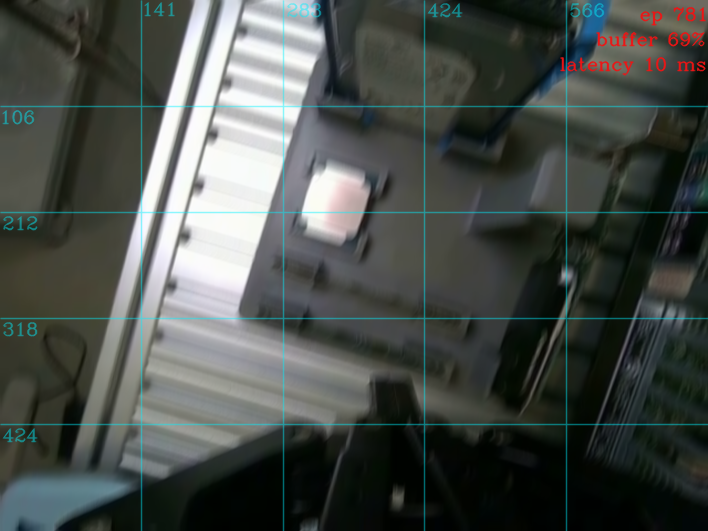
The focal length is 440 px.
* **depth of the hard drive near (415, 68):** 22 cm
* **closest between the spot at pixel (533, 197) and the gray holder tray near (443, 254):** The spot at pixel (533, 197)
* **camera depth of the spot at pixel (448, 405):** 33 cm
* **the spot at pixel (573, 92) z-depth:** 32 cm
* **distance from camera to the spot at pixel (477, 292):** 32 cm
